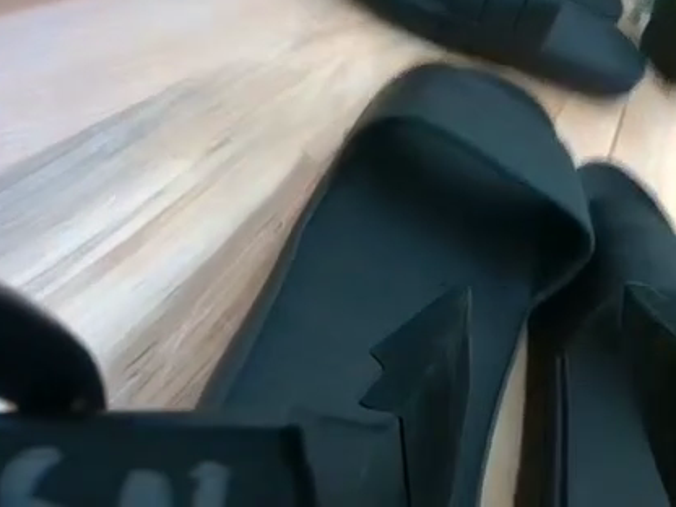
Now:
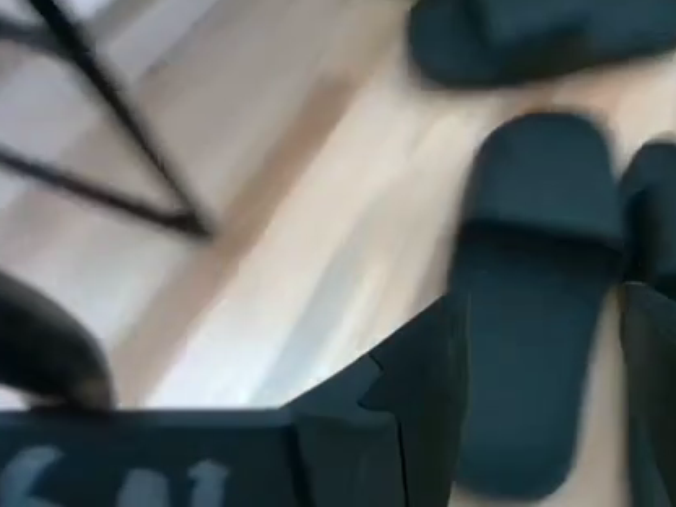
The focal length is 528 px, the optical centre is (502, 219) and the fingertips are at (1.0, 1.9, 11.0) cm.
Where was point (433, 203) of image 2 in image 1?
[308, 118]
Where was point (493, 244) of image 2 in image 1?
[387, 187]
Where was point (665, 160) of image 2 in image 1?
[616, 181]
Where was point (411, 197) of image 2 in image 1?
[280, 96]
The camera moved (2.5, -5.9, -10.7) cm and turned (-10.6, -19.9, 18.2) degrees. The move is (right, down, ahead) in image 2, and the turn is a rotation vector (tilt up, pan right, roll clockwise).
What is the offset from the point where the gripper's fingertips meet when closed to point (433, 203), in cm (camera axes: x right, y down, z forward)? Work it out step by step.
Same point in image 1: (308, 118)
Lens distortion: small
With the camera's turn undone = (308, 118) rotated by (10.6, 19.9, -18.2) degrees = (457, 61)
Shift in y = 61 - 203 = -142 px
Pixels from centre = 61 - 219 = -158 px
Depth = (focal length × move down - pixels from centre × move ahead) / shift = (528 × (-5.9) - (-158) × (-10.7)) / (-142) = (-3115.2 - 1690.6) / (-142) = -4805.8 / (-142) = 33.8 cm
Right of the camera = (x - centre x) × depth / focal length = (433 - 502) × 33.8 / 528 = -4.4 cm
Down from the camera = (y - centre y) × depth / focal length = (203 - 219) × 33.8 / 528 = -1.0 cm
From the fingertips = (right, down, depth) - fingertips = (-4.4, -1.0, 33.8) - (1.0, 1.9, 11.0) = (-5.4, -2.9, 22.8) cm
Is that point where the fingertips would close? no
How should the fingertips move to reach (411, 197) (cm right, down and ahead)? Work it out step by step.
Same point in image 1: (280, 96)
Lens distortion: small
With the camera's turn undone = (280, 96) rotated by (10.6, 19.9, -18.2) degrees = (427, 51)
Shift in y = 51 - 197 = -146 px
Pixels from centre = 51 - 219 = -168 px
Depth = (focal length × move down - pixels from centre × move ahead) / shift = (528 × (-5.9) - (-168) × (-10.7)) / (-146) = (-3115.2 - 1797.6) / (-146) = -4912.8 / (-146) = 33.6 cm
Right of the camera = (x - centre x) × depth / focal length = (411 - 502) × 33.6 / 528 = -5.8 cm
Down from the camera = (y - centre y) × depth / focal length = (197 - 219) × 33.6 / 528 = -1.4 cm
From the fingertips = (right, down, depth) - fingertips = (-5.8, -1.4, 33.6) - (1.0, 1.9, 11.0) = (-6.8, -3.3, 22.6) cm
Is that point where the fingertips would close? no
